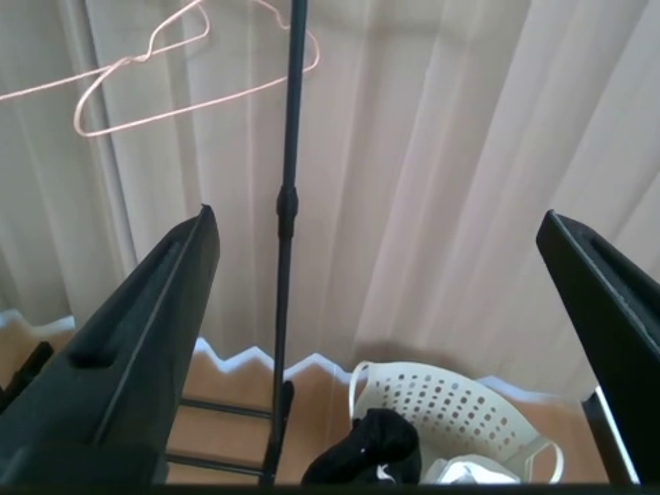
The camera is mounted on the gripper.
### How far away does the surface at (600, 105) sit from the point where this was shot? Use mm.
853

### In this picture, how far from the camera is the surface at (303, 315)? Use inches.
53.2

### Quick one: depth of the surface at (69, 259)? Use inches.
48.9

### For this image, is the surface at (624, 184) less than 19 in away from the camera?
no

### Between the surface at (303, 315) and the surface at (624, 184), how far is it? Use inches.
35.4

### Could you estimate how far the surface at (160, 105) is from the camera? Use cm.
97.0

